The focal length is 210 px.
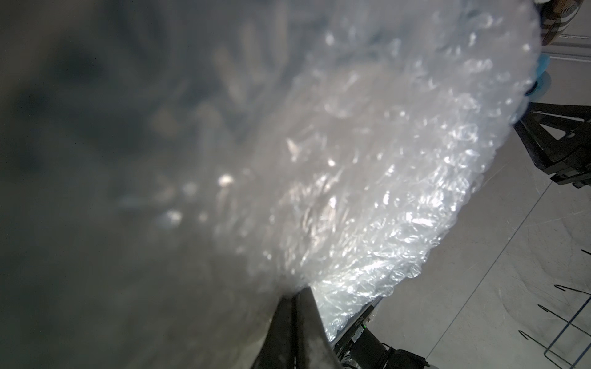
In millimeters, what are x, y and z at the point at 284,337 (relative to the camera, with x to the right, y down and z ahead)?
(-3, 48, 67)

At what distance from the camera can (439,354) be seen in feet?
2.09

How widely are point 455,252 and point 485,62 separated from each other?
74.1 centimetres

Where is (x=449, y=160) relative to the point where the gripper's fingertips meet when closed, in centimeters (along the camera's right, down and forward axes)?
(6.6, -5.8, -0.7)

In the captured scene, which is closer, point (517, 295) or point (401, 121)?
point (401, 121)

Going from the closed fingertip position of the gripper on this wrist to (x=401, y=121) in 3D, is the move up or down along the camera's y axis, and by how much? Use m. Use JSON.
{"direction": "up", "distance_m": 0.067}

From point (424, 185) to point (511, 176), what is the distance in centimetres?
71.4

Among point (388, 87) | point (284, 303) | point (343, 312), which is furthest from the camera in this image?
point (343, 312)

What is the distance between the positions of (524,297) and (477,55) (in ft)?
2.59

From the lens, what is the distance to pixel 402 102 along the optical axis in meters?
0.06

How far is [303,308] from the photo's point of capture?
0.08 m

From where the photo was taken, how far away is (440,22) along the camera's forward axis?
57 millimetres

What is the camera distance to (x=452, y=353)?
619mm

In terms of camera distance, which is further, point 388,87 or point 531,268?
point 531,268

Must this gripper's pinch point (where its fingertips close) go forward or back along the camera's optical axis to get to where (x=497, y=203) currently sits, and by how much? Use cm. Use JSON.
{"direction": "forward", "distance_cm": 48.2}

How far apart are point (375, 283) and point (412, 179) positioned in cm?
6.8

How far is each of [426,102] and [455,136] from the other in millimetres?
25

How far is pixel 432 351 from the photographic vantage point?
2.122ft

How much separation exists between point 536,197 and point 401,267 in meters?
0.70

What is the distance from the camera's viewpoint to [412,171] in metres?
0.08

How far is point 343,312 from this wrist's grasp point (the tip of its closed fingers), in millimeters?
51

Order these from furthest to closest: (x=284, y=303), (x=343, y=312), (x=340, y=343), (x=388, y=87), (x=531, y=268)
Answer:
(x=531, y=268) > (x=340, y=343) > (x=343, y=312) > (x=284, y=303) > (x=388, y=87)

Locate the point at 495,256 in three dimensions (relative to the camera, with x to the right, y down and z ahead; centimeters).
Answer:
(55.9, 20.3, 57.5)

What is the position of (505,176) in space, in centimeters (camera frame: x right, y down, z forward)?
(58.4, -0.4, 57.1)

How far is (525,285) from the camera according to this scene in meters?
0.54

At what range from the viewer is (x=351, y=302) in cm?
12.5

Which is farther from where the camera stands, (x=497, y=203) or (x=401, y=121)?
(x=497, y=203)
